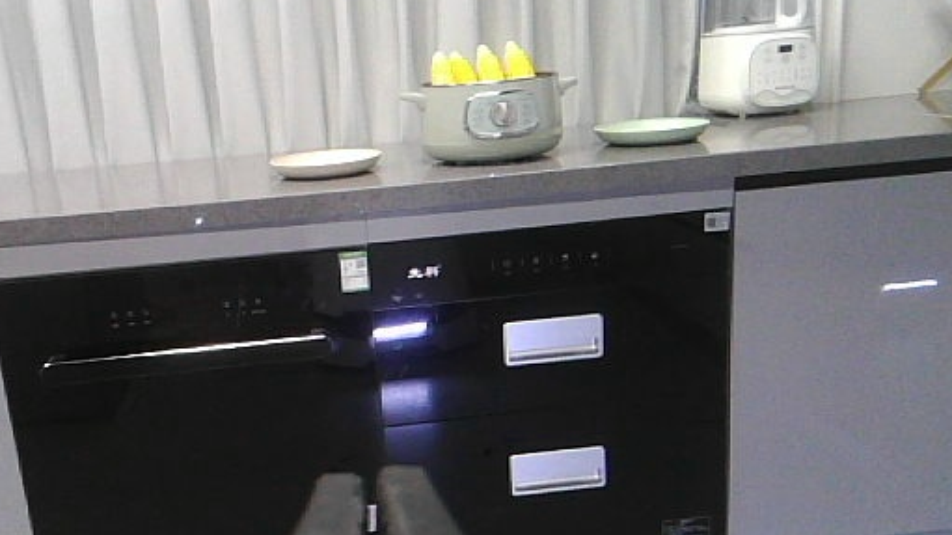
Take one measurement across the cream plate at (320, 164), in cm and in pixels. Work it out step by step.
Physical size ≈ 17.7 cm
Opposite edges: (273, 169), (378, 160)
Size in pixels = √((378 − 273)² + (169 − 160)²) = 105 px
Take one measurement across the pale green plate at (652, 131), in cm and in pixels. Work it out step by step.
Physical size ≈ 17.6 cm
Opposite edges: (597, 135), (705, 129)
Size in pixels = √((705 − 597)² + (135 − 129)²) = 108 px
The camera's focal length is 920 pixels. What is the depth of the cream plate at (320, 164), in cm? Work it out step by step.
Depth = focal length × physical size / size in pixels = 920 × 17.7 / 105 = 155.1 cm
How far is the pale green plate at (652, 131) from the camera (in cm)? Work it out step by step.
Depth = focal length × physical size / size in pixels = 920 × 17.6 / 108 = 149.9 cm
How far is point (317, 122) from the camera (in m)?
2.007
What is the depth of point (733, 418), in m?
1.560
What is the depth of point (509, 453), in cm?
154.8
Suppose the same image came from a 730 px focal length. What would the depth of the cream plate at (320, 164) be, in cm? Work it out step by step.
Depth = focal length × physical size / size in pixels = 730 × 17.7 / 105 = 123.1 cm
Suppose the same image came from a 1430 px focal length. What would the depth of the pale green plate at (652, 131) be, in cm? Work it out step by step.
Depth = focal length × physical size / size in pixels = 1430 × 17.6 / 108 = 233.0 cm
